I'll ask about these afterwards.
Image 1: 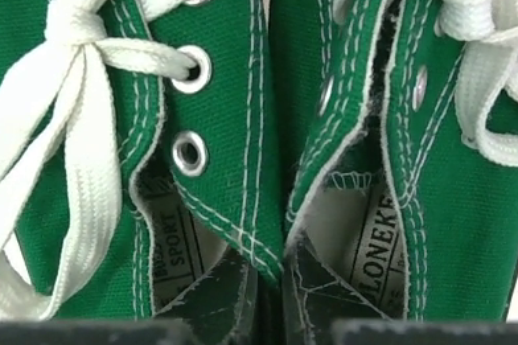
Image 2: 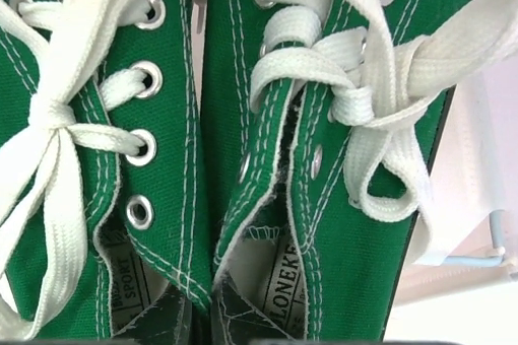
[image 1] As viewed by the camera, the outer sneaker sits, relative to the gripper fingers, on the left.
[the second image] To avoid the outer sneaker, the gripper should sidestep right.
